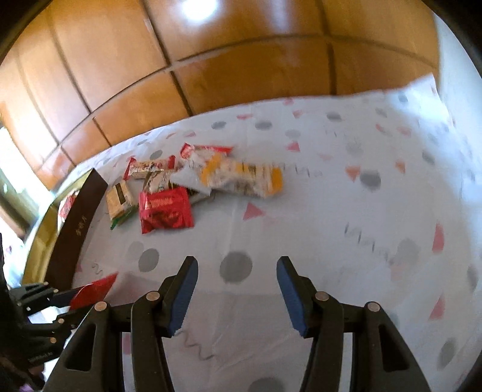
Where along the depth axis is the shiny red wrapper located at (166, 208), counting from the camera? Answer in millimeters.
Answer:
About 200 millimeters
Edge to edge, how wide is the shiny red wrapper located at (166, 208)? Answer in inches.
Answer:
About 1.7 inches
